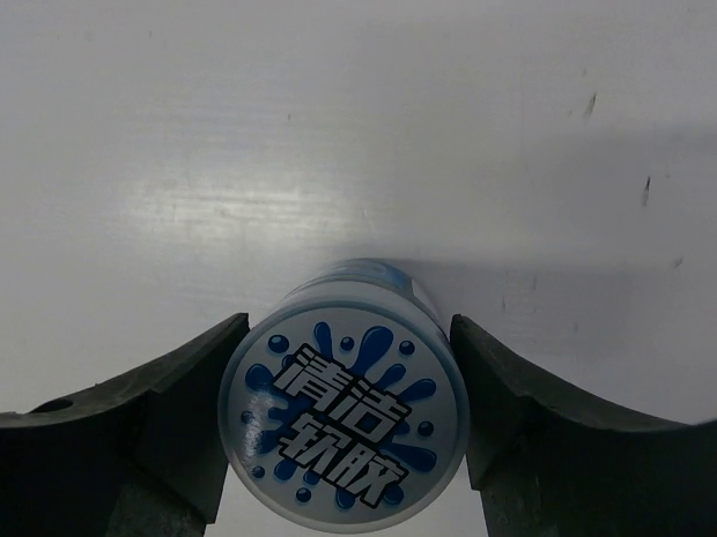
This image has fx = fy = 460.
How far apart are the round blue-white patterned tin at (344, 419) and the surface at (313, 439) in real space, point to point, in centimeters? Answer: 0.9
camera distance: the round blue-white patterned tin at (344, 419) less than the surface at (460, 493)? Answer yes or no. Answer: yes
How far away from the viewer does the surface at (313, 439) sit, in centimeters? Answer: 11.0
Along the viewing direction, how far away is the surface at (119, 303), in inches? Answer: 7.7
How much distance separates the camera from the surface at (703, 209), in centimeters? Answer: 15.9
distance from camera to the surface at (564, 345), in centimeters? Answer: 17.2
